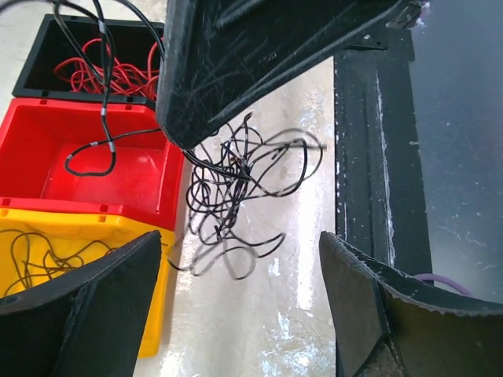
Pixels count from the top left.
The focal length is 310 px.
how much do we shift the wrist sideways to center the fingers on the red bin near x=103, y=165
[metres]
0.180 meters to the left.
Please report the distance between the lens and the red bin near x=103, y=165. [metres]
About 0.377 meters.
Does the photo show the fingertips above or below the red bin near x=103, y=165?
Below.
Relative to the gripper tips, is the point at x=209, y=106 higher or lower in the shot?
Higher.
